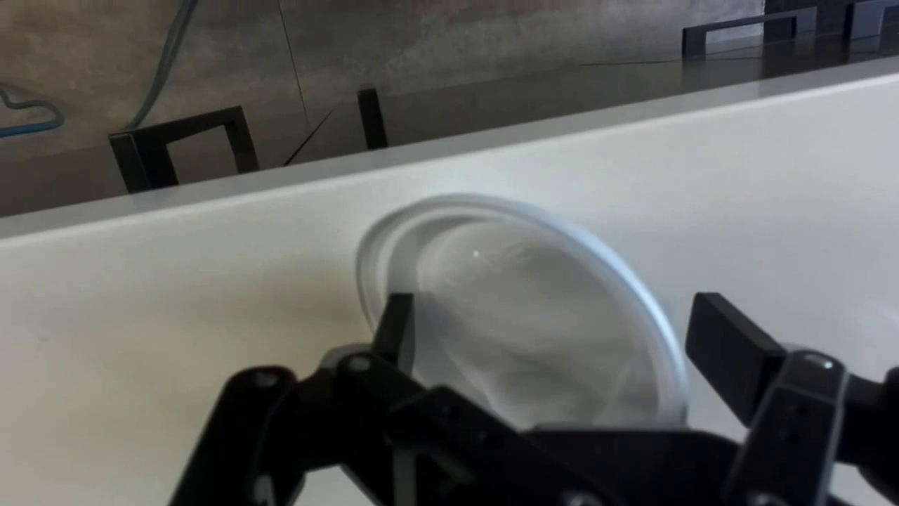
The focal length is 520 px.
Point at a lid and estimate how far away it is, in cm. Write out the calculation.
Pixel: (544, 336)
Endpoints: (364, 311), (661, 311)
Size in the image = 661 - 364 = 297 px
True size ≈ 9.4 cm
Distance from the camera = focal length × true size / size in the image = 520 × 9.4 / 297 = 16.5 cm
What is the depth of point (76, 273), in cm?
14.2
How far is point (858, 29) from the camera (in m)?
0.510
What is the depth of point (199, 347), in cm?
15.5
